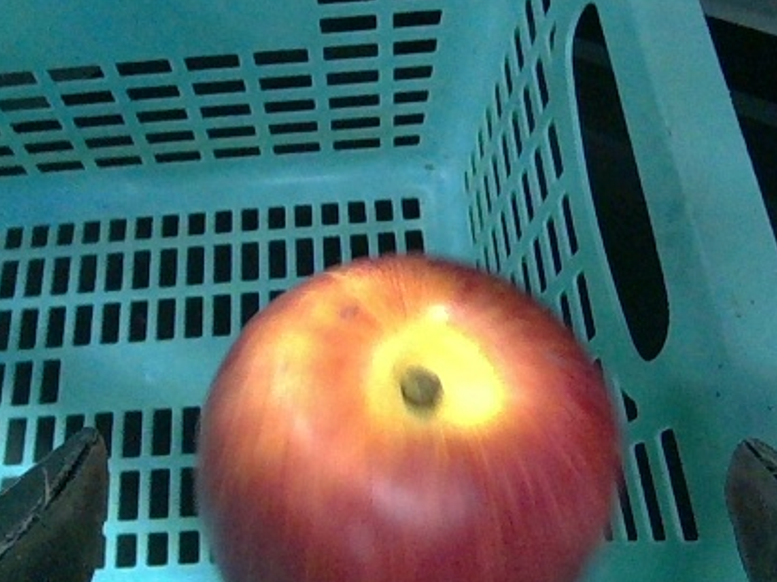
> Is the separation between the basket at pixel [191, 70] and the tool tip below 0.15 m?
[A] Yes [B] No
B
